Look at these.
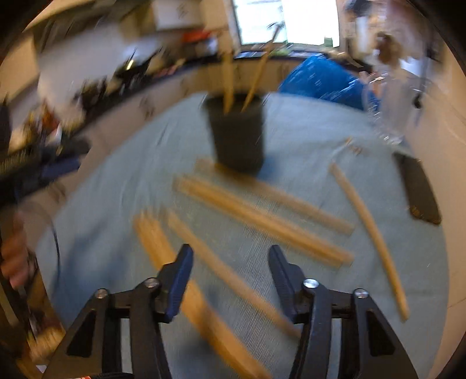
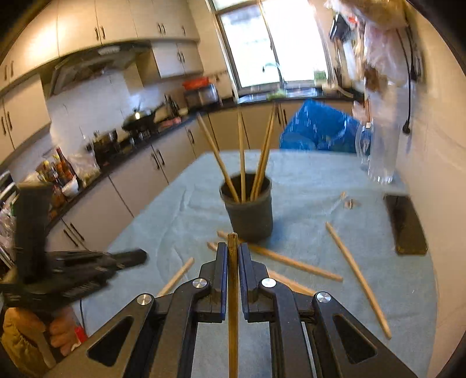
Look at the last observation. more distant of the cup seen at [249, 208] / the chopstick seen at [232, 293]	the cup
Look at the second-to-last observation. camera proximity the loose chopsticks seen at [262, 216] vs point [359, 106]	the loose chopsticks seen at [262, 216]
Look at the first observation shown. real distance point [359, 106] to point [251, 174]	50.1 cm
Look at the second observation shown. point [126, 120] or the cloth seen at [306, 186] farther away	point [126, 120]
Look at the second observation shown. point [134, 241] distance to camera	38.1 cm
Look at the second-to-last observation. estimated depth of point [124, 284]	15.7 cm
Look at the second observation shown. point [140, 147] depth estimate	105.2 cm
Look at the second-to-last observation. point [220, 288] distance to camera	14.9 cm
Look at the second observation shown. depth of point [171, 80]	168.1 cm
